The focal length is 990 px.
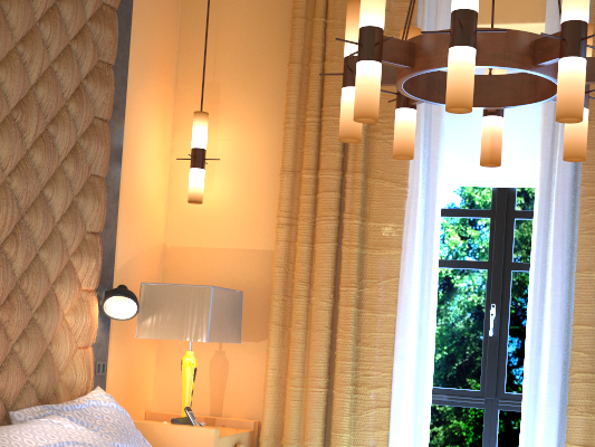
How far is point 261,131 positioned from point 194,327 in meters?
1.38

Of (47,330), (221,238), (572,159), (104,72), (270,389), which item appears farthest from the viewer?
(221,238)

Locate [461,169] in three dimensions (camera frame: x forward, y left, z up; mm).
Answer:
(5797, -955, 312)

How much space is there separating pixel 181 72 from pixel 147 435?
2267 mm

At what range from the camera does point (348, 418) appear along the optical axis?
5.38 metres

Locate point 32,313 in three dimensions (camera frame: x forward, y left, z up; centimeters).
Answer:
(458, 123, -42)

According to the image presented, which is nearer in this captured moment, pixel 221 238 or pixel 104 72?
pixel 104 72

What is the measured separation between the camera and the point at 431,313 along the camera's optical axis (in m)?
5.43

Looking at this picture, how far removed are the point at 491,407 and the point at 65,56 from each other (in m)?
3.00

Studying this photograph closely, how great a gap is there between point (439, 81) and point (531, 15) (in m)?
1.88

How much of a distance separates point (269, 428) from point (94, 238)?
57.4 inches

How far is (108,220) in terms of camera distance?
528 centimetres

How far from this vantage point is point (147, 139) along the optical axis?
583 centimetres

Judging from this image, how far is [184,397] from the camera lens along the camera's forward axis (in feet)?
17.6

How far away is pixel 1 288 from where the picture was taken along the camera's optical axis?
4277 mm

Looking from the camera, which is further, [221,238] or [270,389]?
[221,238]

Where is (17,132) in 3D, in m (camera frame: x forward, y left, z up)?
(4.39, 1.22, 0.39)

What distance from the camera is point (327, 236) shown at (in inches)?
217

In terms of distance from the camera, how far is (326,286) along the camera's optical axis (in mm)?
5486

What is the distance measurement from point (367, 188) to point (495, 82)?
1700mm

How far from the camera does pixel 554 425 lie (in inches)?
201

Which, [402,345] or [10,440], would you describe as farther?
[402,345]

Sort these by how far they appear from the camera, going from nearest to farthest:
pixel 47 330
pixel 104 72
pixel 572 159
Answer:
1. pixel 572 159
2. pixel 47 330
3. pixel 104 72
